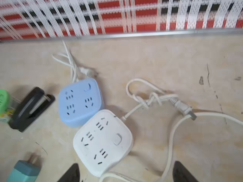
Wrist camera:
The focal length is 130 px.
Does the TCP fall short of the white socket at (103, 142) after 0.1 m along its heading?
Yes
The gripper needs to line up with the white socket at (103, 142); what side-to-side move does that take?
Left by 38 mm
